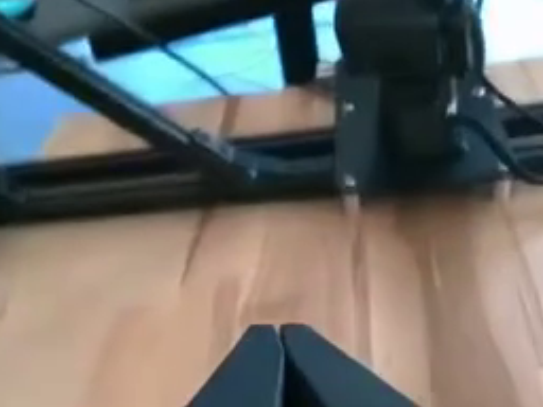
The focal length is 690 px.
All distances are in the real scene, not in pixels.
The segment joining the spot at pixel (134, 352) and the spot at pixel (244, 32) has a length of 50.3 cm.
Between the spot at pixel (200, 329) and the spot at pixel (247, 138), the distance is 20.7 cm.
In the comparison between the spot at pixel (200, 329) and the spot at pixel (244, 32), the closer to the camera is the spot at pixel (200, 329).
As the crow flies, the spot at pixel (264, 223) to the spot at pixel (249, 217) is 1.6 cm.
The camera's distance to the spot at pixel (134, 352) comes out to 44.0 cm.
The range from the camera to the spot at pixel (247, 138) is 59.9 cm.
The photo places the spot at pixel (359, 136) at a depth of 54.3 cm.
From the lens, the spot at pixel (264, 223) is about 52.6 cm away.
